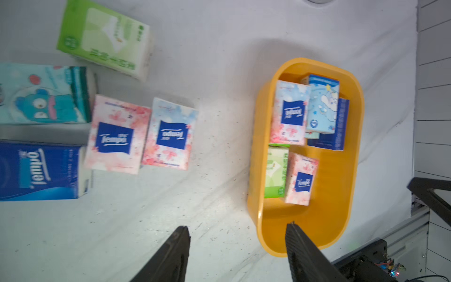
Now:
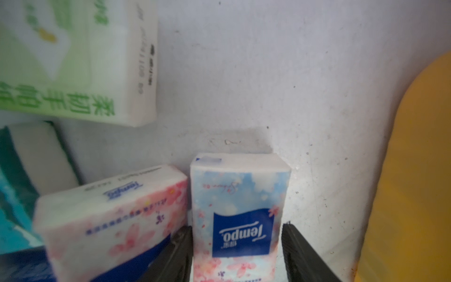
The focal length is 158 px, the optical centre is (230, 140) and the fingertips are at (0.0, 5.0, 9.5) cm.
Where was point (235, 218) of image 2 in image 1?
[170, 124]
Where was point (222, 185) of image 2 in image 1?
[166, 107]
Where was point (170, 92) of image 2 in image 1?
[154, 72]
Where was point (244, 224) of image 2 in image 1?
[174, 129]
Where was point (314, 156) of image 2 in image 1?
[221, 117]
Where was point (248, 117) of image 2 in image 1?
[189, 92]
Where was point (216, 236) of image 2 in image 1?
[159, 132]
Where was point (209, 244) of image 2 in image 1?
[155, 136]
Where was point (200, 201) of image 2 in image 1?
[155, 113]
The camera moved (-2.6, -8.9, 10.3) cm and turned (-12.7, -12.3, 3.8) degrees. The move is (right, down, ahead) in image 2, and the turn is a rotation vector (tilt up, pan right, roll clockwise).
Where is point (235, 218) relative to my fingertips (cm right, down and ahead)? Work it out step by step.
Same point in image 1: (170, 124)
Lens distortion: small
Without the rotation = (170, 124) rotated by (12.7, 12.3, -3.8) degrees = (203, 92)
Disparity in y = 92 - 218 = -126 px
Pixels from centre = 92 - 140 = -48 px
Depth = (focal length * move down - pixels from centre * move ahead) / disparity = (158 * (-8.9) - (-48) * 10.3) / (-126) = (-1406.2 - (-494.4)) / (-126) = -911.8 / (-126) = 7.2 cm
Right of the camera ~ 0.2 cm
Down from the camera ~ 3.3 cm
From the fingertips = (right, down, depth) - fingertips = (0.2, 3.3, 7.2) - (0.0, 5.0, 9.5) = (0.2, -1.7, -2.3) cm
Would closing now pinch that exact spot? no
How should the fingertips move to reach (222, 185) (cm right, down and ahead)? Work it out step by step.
Same point in image 1: (166, 107)
Lens distortion: small
Without the rotation = (166, 107) rotated by (12.7, 12.3, -3.8) degrees = (197, 75)
Disparity in y = 75 - 185 = -110 px
Pixels from centre = 75 - 140 = -65 px
Depth = (focal length * move down - pixels from centre * move ahead) / disparity = (158 * (-8.9) - (-65) * 10.3) / (-110) = (-1406.2 - (-669.5)) / (-110) = -736.7 / (-110) = 6.7 cm
Right of the camera = (x - centre x) * depth / focal length = (222 - 230) * 6.7 / 158 = -0.3 cm
Down from the camera = (y - centre y) * depth / focal length = (185 - 140) * 6.7 / 158 = 1.9 cm
From the fingertips = (right, down, depth) - fingertips = (-0.3, 1.9, 6.7) - (0.0, 5.0, 9.5) = (-0.3, -3.1, -2.8) cm
Would closing now pinch that exact spot? no
